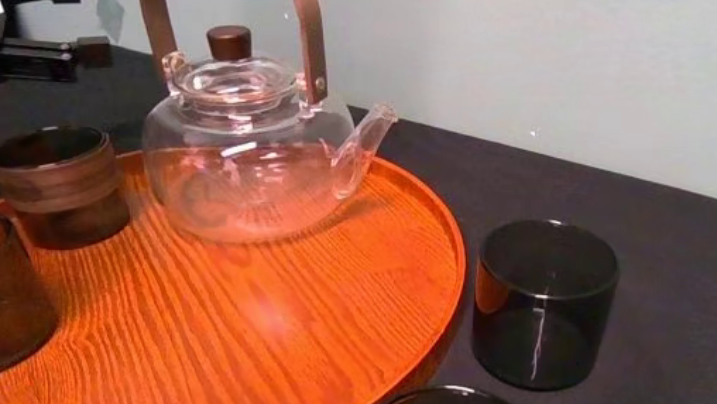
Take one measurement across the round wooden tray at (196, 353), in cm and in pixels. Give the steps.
Physical span ≈ 20.9 cm
Edge pixels: (50, 343), (449, 343)
Span in pixels = 449 - 50 = 399 px
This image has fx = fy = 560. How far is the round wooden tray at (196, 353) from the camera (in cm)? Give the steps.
Depth = focal length · physical span / span in pixels = 560 · 20.9 / 399 = 29.3 cm
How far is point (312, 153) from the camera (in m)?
0.34
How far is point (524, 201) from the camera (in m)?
0.42
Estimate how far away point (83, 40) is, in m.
0.35
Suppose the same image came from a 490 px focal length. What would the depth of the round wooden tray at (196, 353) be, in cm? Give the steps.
Depth = focal length · physical span / span in pixels = 490 · 20.9 / 399 = 25.7 cm
